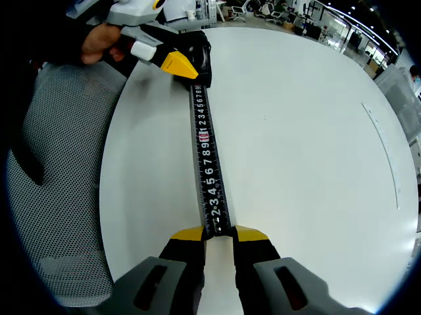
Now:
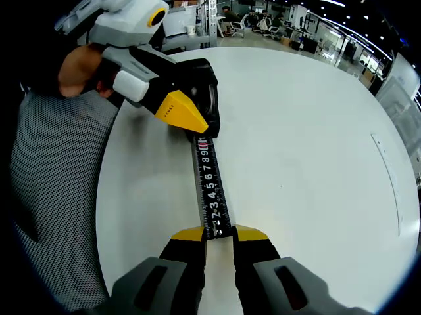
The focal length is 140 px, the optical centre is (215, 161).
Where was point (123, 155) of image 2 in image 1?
[132, 109]
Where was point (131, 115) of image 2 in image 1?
[138, 79]
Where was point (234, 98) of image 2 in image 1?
[229, 64]
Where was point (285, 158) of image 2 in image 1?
[271, 106]
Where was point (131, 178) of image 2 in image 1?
[137, 124]
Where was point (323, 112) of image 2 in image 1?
[312, 80]
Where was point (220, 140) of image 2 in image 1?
[214, 92]
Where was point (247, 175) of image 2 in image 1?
[236, 116]
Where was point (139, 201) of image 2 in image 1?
[142, 140]
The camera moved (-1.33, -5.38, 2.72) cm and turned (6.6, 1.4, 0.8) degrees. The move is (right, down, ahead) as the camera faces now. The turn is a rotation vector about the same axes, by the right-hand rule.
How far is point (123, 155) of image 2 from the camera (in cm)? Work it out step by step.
Match in image 1: (132, 109)
Lens distortion: too large to triangulate
Estimated depth ≈ 16.9 cm
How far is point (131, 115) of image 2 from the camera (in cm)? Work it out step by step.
Match in image 1: (138, 79)
Lens distortion: too large to triangulate
Estimated depth ≈ 20.9 cm
